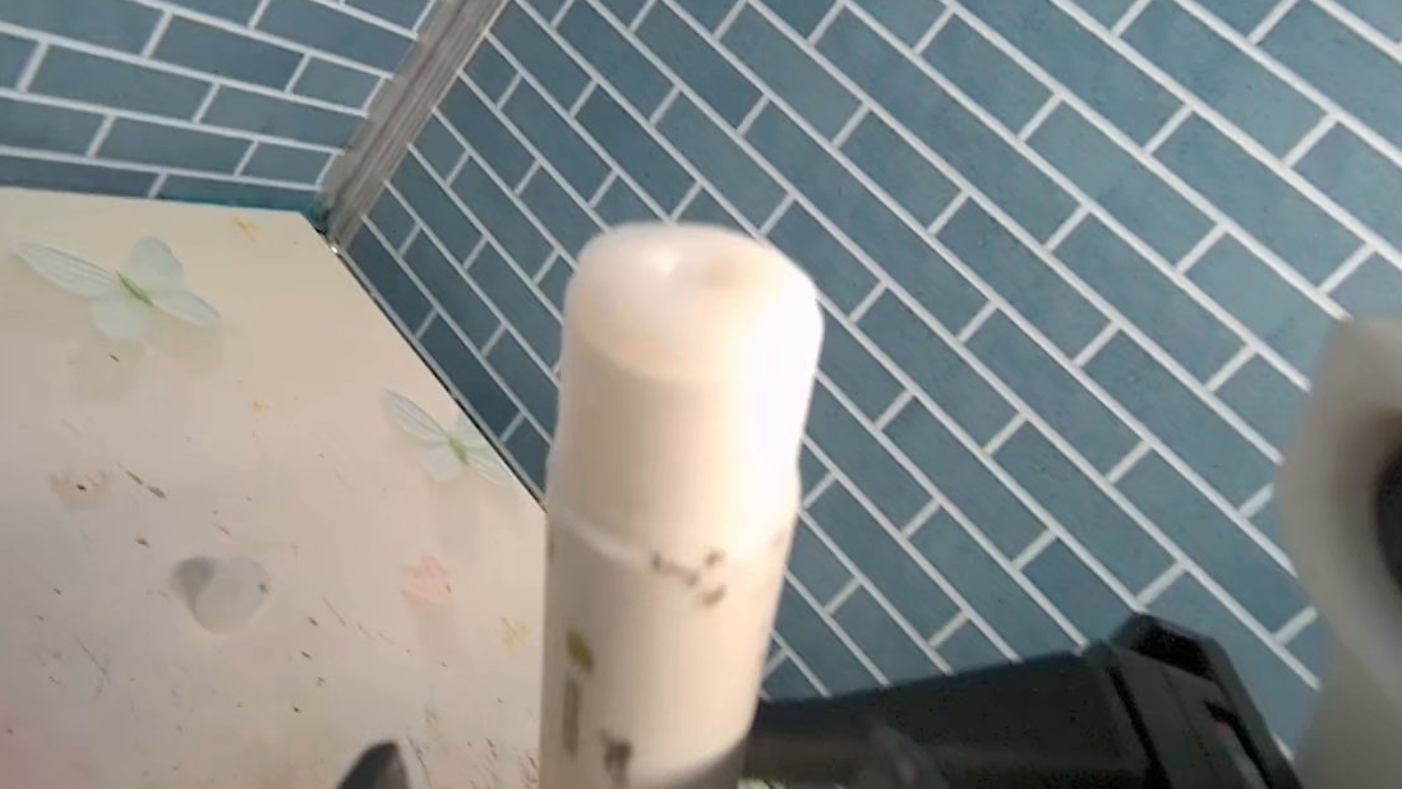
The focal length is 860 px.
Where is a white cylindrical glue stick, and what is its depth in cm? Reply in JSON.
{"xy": [691, 342], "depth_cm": 6.9}
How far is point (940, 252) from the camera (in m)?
0.608
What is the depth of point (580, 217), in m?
0.725
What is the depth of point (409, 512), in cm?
56.2
